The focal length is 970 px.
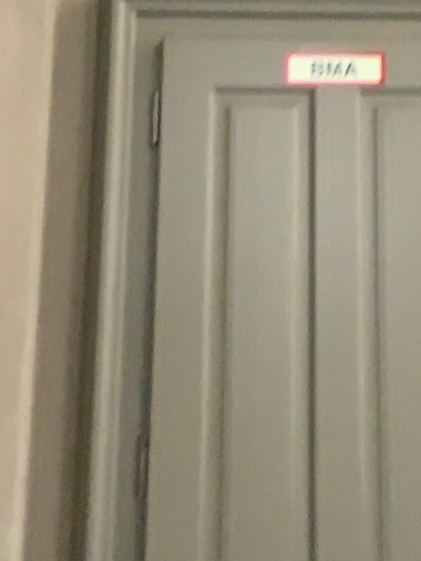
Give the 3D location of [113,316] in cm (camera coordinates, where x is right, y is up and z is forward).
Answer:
(-27, -10, 276)

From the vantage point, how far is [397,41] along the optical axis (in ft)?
9.31

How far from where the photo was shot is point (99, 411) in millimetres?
2730

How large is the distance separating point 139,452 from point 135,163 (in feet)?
2.69

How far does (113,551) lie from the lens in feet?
8.74

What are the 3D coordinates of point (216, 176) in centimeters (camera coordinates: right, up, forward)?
(2, 30, 278)

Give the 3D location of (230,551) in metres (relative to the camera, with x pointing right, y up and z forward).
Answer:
(0.05, -0.72, 2.63)

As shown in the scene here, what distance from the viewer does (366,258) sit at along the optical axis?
8.99ft

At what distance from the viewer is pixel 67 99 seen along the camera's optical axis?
294cm

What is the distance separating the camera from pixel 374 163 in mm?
2785

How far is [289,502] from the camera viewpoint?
8.68 ft

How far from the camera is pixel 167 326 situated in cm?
273

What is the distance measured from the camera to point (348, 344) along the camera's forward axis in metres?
2.70
